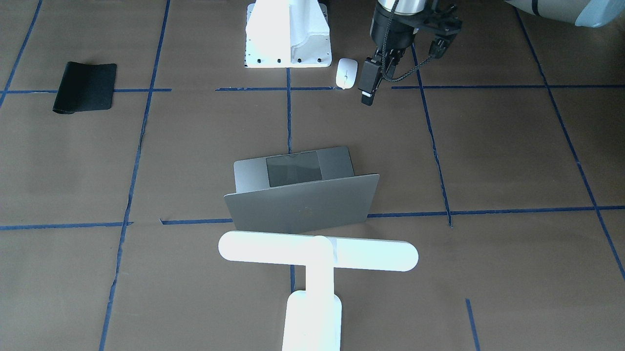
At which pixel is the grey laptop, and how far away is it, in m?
(313, 191), 0.664 m
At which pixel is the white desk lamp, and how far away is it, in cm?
(313, 318), 42.2 cm
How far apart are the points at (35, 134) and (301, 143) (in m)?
0.705
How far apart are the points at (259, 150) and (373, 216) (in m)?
0.349
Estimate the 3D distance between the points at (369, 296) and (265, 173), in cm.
39.5
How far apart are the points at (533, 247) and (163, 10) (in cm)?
128.8
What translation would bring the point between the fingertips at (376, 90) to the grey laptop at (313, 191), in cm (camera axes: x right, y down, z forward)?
-12.4, 19.6, 0.6
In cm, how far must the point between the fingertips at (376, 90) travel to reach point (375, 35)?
12.9
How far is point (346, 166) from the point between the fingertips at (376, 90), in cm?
27.2
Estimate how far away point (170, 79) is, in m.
0.992
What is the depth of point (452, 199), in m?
0.877
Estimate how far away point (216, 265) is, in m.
0.782
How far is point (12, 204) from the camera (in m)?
0.816
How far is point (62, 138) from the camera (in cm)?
89.7
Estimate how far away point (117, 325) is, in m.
0.724
